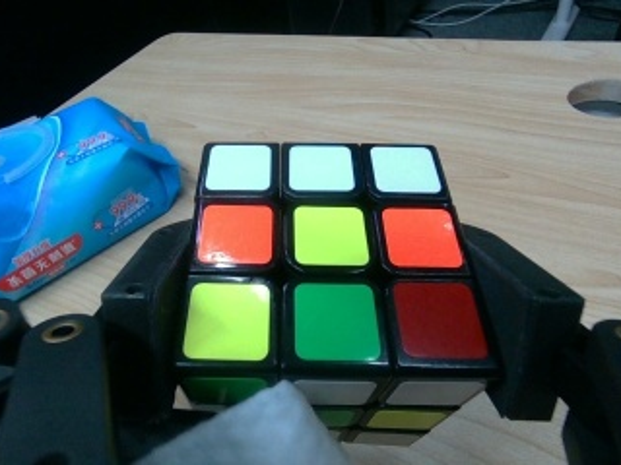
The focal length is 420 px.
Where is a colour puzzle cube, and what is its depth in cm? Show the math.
Pixel: (332, 303)
Endpoints: (187, 293), (478, 293)
Size in pixels = 478 - 187 = 291 px
True size ≈ 5.0 cm
Depth = focal length × true size / size in pixels = 420 × 5.0 / 291 = 7.2 cm
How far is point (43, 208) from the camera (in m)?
0.271
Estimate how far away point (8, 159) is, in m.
0.293
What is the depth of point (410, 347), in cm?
6.5
